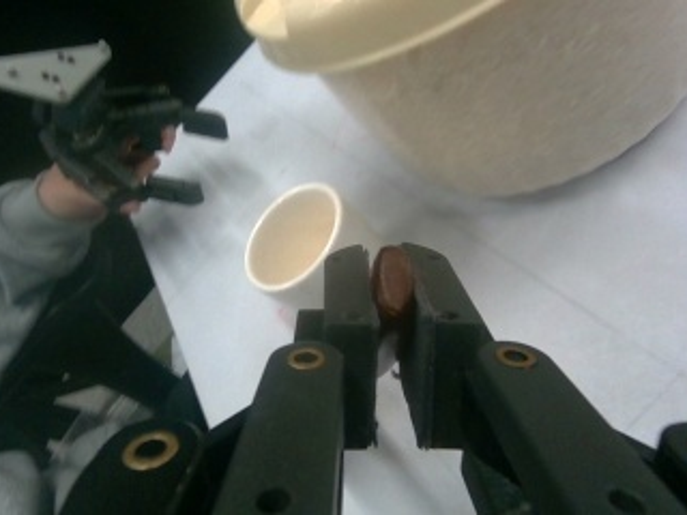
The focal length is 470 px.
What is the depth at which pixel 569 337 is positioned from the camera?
0.204 metres

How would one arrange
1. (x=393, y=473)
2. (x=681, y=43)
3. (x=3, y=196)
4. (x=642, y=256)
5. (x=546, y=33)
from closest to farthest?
(x=546, y=33)
(x=681, y=43)
(x=642, y=256)
(x=393, y=473)
(x=3, y=196)

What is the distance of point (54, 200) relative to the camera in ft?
1.332

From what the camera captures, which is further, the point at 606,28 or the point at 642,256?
the point at 642,256

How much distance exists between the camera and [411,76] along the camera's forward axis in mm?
172

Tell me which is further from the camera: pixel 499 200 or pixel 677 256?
pixel 499 200

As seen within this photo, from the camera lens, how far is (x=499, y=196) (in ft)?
0.778

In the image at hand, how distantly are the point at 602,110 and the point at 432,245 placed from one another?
113mm

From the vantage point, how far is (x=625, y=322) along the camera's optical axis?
194 mm

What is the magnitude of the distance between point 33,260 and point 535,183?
1.416 ft

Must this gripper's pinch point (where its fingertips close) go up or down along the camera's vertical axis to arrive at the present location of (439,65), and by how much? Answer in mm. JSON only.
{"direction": "up", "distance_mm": 74}

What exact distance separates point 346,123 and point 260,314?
0.170 metres

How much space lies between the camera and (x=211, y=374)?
13.12 inches

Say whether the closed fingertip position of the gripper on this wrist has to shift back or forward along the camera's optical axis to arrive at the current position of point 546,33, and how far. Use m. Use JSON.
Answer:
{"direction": "forward", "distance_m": 0.042}

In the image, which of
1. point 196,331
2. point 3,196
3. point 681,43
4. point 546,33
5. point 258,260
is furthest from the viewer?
point 3,196

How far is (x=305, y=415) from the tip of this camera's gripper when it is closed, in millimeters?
56

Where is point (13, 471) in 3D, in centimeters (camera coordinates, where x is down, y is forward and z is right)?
(18.7, 40.3, -28.8)

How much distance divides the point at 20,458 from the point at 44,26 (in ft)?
3.162

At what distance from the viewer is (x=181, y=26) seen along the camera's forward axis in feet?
3.772

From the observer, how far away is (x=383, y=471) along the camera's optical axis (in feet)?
0.741

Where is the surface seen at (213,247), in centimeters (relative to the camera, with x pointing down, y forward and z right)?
(-0.9, 41.0, -11.4)

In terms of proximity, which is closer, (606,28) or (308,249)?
(606,28)

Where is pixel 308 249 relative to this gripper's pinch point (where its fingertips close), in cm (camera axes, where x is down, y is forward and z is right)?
(-1.1, 16.6, -2.9)

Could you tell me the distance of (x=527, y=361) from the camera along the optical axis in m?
0.070

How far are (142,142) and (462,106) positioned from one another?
1.069 ft

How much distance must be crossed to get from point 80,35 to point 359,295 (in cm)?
124.3

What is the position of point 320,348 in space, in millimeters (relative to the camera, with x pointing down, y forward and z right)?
(14, 73, -4)
